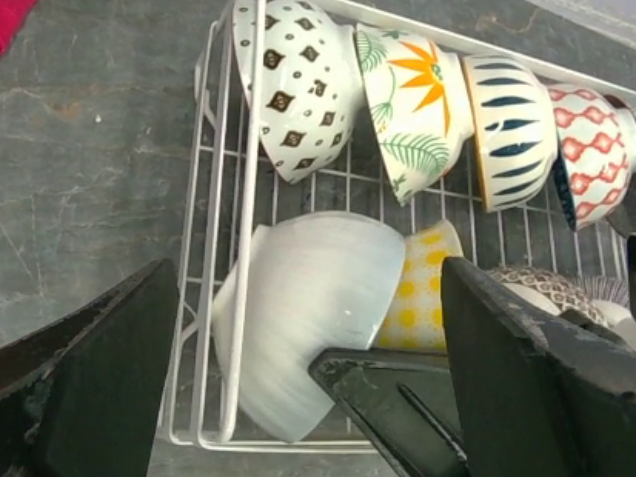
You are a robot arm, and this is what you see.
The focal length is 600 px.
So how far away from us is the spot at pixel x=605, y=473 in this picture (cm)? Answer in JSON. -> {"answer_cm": 6.7}
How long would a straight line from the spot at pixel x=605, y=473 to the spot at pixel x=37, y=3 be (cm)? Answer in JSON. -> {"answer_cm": 43.5}
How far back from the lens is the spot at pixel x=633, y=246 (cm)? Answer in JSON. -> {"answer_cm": 27.5}
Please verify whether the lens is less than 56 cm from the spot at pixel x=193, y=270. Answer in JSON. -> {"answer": true}
